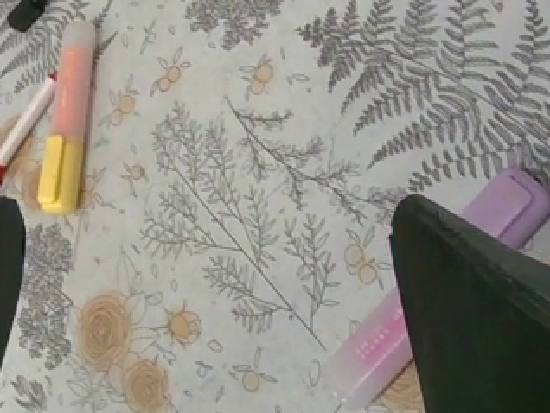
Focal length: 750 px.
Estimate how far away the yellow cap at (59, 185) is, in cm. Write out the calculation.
Physical span ≈ 4.5 cm
Edge pixels: (55, 213), (68, 136)
Apparent span = √((68 - 55)² + (213 - 136)²) = 78 px
Distance = focal length · physical span / apparent span = 750 · 4.5 / 78 = 43.3 cm
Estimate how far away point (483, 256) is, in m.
0.11
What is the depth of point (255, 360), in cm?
34.8
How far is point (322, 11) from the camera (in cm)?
37.4
